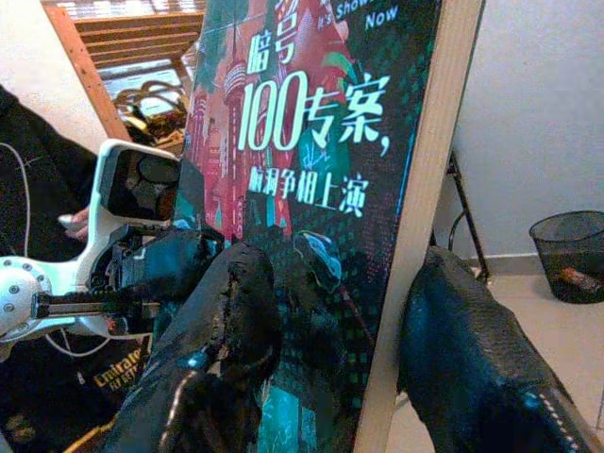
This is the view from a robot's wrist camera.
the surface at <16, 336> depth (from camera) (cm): 26.8
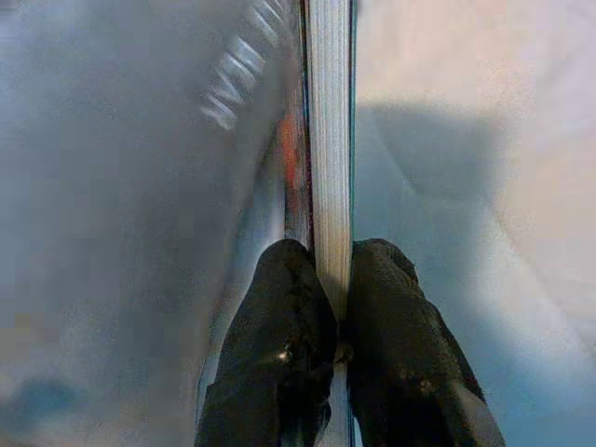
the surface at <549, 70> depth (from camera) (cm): 21.4
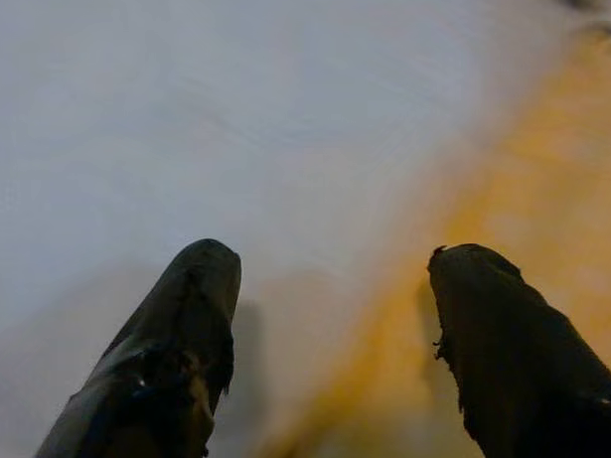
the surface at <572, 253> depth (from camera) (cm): 14.2
